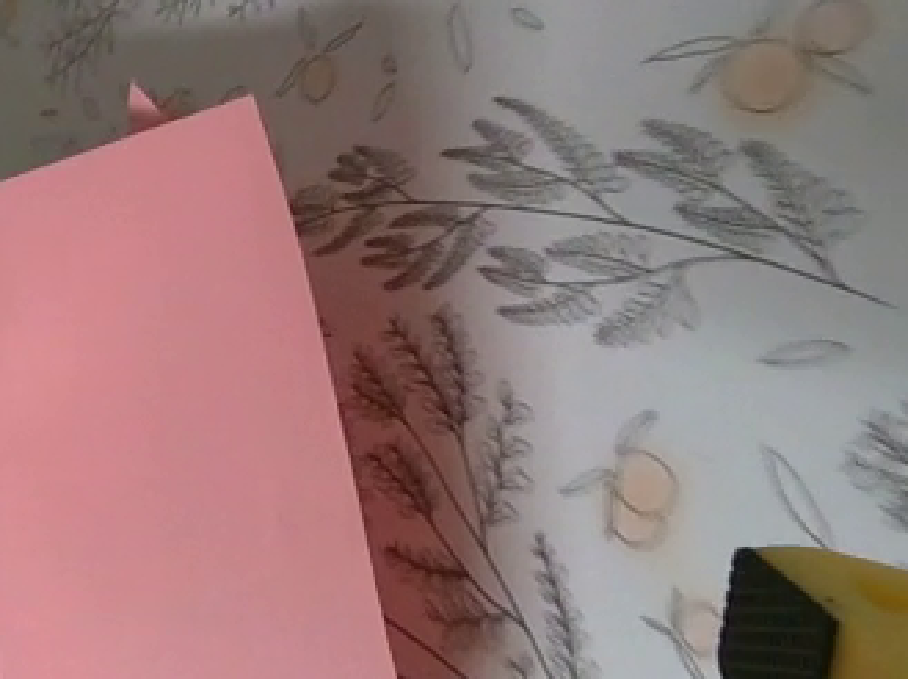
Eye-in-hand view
the salmon-pink paper sheet at pixel (131, 467) sideways distance from gripper (cm) ... 3.5 to the left
the salmon-pink paper sheet at pixel (131, 467) distance along gripper axis (cm) ... 7.0
